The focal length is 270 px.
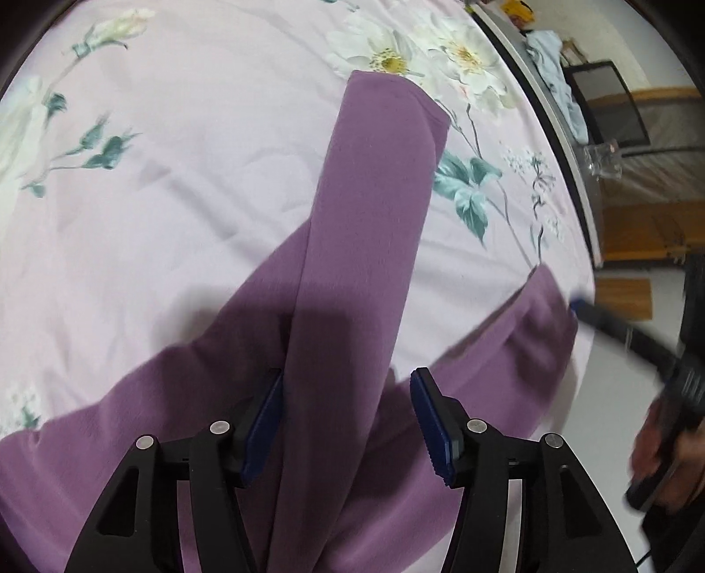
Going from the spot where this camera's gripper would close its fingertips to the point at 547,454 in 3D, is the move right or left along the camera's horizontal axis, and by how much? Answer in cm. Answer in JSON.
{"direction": "right", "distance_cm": 5.9}

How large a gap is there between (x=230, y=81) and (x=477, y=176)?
23.6 centimetres

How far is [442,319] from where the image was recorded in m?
0.188

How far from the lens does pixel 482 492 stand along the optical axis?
4.9 centimetres

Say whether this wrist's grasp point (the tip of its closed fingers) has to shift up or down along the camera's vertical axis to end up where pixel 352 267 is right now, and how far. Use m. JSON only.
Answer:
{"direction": "up", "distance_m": 0.052}

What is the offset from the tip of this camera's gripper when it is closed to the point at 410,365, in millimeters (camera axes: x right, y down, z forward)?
(38, 6, 39)

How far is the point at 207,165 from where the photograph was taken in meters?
0.121

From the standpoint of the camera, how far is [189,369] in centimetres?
11.2

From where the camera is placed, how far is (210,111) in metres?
0.118

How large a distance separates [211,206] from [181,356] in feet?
0.255

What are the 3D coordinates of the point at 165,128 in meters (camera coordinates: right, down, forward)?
(-0.107, -0.100, 0.106)

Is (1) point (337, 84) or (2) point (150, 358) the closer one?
(2) point (150, 358)

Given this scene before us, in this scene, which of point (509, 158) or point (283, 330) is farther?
point (509, 158)

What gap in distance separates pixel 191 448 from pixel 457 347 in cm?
18.0

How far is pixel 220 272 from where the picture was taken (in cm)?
12.7

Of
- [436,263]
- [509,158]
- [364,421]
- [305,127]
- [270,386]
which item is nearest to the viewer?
[270,386]

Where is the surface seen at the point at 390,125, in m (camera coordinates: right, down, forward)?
(0.026, -0.119, 0.156)

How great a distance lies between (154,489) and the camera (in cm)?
4.6

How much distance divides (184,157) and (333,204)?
91 mm

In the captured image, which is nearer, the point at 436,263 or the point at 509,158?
the point at 436,263

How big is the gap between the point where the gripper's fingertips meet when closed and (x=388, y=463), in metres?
0.062

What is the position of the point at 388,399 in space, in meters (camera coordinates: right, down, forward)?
(0.022, 0.058, 0.155)

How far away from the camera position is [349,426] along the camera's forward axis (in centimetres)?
12.1

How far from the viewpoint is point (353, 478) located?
119 mm

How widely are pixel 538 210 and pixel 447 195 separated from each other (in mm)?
178

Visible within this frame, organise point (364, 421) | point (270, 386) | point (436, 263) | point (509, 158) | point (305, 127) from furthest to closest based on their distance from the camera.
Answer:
point (509, 158) > point (436, 263) > point (305, 127) > point (364, 421) > point (270, 386)
